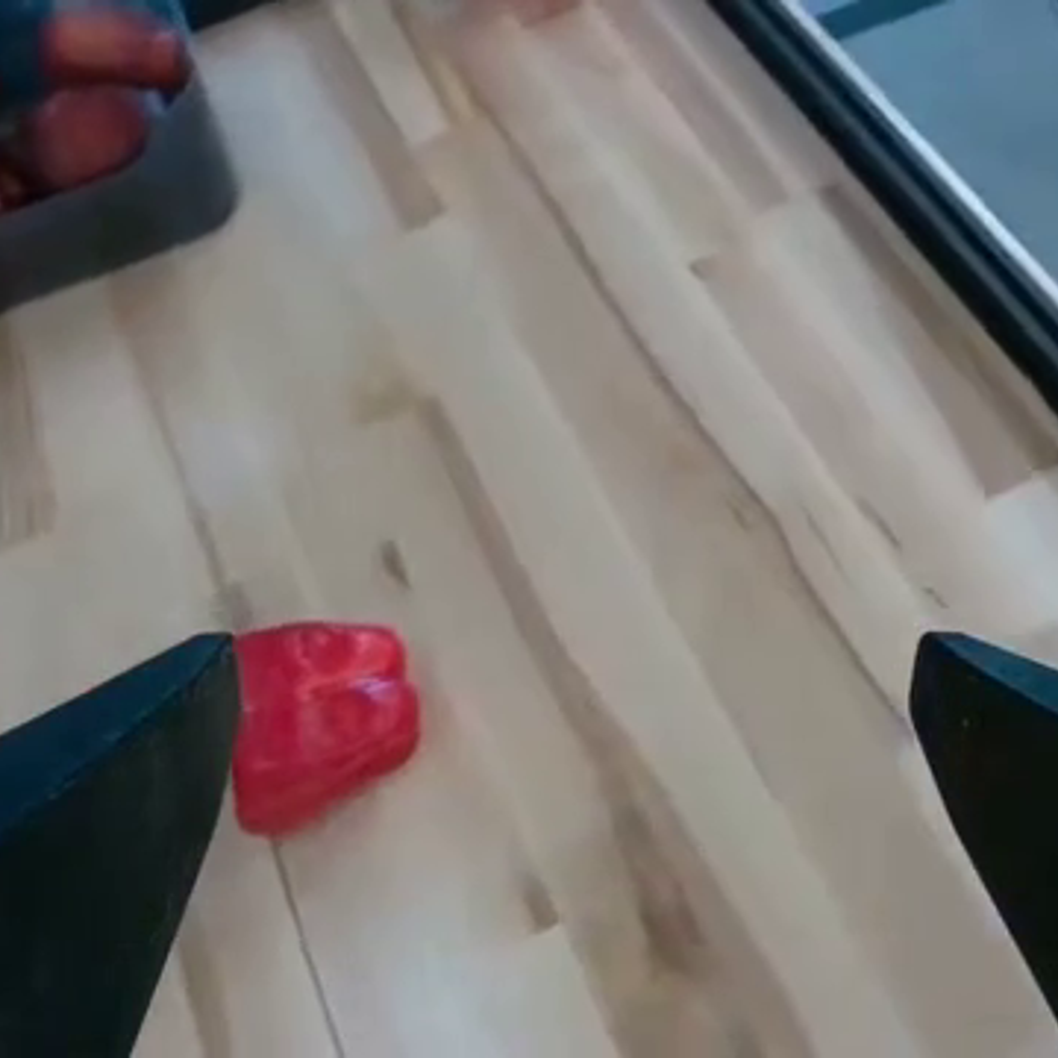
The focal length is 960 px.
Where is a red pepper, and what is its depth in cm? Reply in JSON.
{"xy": [327, 692], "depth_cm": 32.9}
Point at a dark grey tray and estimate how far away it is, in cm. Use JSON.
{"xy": [151, 207], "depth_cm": 46.7}
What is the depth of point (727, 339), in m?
0.434
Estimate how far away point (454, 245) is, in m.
0.474
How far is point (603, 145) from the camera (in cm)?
49.1
